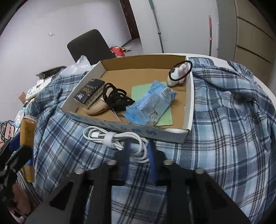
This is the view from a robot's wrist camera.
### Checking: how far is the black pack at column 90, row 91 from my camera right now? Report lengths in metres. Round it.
It's about 0.19 metres away.

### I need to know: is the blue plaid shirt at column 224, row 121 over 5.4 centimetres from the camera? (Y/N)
Y

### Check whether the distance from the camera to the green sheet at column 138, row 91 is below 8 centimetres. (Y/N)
N

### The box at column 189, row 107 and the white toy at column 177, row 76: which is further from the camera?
The white toy is further.

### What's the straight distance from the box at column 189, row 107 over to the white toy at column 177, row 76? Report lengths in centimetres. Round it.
About 8 centimetres.

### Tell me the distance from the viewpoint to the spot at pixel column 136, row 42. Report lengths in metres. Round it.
The spot at pixel column 136, row 42 sits about 2.94 metres away.

